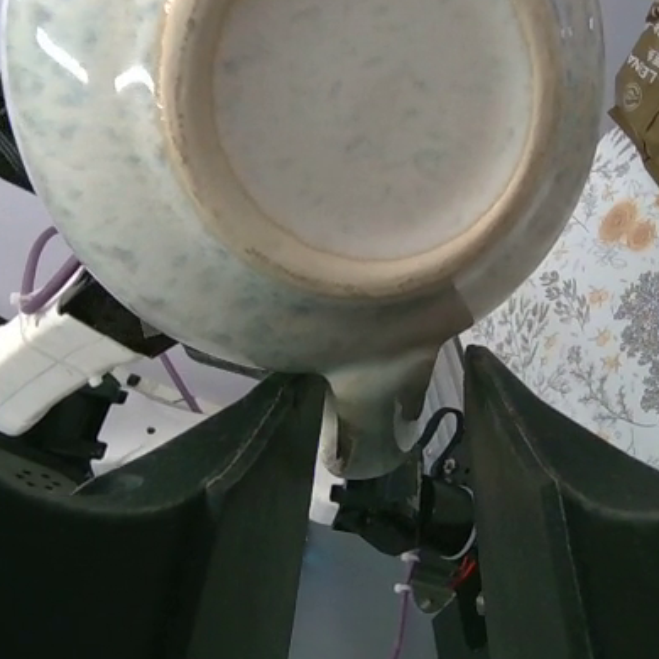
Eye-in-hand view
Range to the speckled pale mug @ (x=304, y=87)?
8.4 cm or so.
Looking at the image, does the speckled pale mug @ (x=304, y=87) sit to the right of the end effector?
no
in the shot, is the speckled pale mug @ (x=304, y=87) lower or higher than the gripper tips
In the shot, the speckled pale mug @ (x=304, y=87) appears higher than the gripper tips.
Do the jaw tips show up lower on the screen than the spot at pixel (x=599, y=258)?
Yes.
